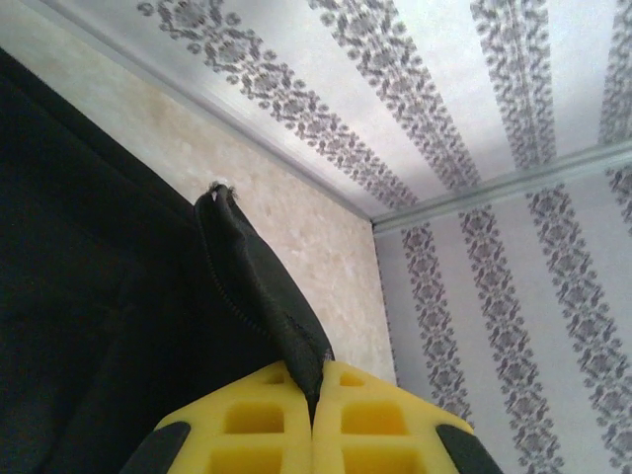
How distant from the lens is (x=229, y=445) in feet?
0.195

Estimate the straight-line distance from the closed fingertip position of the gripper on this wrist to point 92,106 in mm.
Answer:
346

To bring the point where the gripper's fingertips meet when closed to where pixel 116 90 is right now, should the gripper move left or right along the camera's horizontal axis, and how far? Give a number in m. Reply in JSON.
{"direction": "left", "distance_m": 0.184}

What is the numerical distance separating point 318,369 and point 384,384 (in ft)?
0.048

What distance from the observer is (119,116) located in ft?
1.183

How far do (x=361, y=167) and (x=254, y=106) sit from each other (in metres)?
0.253

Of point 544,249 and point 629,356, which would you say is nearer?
point 629,356

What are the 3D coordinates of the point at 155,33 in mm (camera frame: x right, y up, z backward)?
(-156, 211, -391)

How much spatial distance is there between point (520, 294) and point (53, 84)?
78.5cm

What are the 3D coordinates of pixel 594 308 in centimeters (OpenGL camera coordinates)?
(50.1, -12.0, -67.4)

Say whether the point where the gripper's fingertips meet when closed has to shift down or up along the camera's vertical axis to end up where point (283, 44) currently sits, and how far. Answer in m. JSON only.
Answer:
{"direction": "up", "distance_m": 0.249}

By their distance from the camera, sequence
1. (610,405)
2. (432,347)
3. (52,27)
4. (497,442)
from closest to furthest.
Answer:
(52,27) → (610,405) → (497,442) → (432,347)

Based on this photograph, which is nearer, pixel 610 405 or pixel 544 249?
pixel 610 405

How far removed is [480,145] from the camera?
0.667m

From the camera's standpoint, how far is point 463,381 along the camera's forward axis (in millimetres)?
762

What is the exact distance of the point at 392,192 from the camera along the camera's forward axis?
0.803 m

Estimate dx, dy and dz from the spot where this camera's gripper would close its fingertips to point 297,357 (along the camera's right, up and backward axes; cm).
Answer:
(-0.3, 1.0, 1.3)

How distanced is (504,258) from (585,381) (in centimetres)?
25.1

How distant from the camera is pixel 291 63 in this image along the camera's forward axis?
0.451m

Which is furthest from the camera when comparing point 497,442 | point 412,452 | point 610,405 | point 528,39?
point 497,442

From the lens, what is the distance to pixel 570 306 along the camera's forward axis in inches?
27.35

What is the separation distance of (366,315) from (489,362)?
26.4 centimetres

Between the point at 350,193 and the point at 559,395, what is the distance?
524 mm

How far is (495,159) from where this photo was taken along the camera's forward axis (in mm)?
718

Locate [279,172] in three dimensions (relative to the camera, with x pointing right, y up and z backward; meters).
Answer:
(-0.044, 0.102, -0.583)

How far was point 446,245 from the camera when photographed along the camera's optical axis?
84.2 cm
